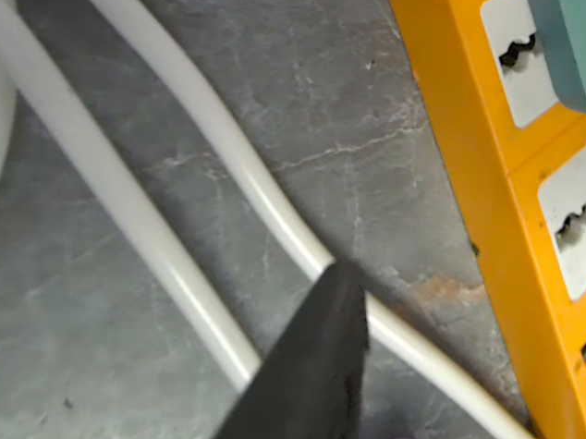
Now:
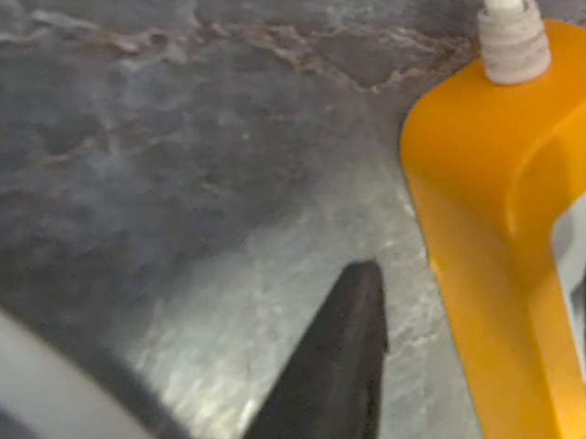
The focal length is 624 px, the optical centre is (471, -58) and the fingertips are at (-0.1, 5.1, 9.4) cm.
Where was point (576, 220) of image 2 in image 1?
[499, 12]
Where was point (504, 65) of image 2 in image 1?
out of view
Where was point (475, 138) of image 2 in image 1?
out of view
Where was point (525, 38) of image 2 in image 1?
out of view
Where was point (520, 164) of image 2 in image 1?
out of view
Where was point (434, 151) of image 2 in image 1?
out of view
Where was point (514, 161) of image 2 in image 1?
out of view
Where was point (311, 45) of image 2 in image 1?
out of view
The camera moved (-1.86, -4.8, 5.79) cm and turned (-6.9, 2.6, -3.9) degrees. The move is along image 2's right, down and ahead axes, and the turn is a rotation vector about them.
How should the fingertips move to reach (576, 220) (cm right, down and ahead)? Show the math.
Same point in image 1: (499, 12)
Lens distortion: small
Corrected for the turn = (499, 12) rotated by (6.9, -2.6, 3.9) degrees = (468, -63)
Disparity in y = -63 − 220 = -283 px
Pixels from centre = -63 − (-58) = -5 px
Depth = (focal length × move down − pixels from centre × move ahead) / disparity = (624 × (-4.8) − (-5) × 5.79) / (-283) = (-2995.2 − (-28.95)) / (-283) = -2966.25 / (-283) = 10.5 cm
Right of the camera ≈ 1.8 cm
Down from the camera ≈ 4.4 cm
From the fingertips = (right, down, depth) − fingertips = (1.8, 4.4, 10.5) − (-0.1, 5.1, 9.4) = (1.9, -0.7, 1.1) cm
Is that point where the fingertips would close? maybe
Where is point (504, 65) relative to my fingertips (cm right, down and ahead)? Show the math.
Same point in image 1: out of view, so can't triangulate
Depth by eye ≈ 11.7 cm
Right of the camera = (x − centre x) × depth / focal length = (504 − 471) × 11.7 / 624 = 0.6 cm
Down from the camera = (y − centre y) × depth / focal length = (65 − (-58)) × 11.7 / 624 = 2.3 cm
From the fingertips = (right, down, depth) − fingertips = (0.6, 2.3, 11.7) − (-0.1, 5.1, 9.4) = (0.7, -2.8, 2.3) cm
Is that point where the fingertips would close? no
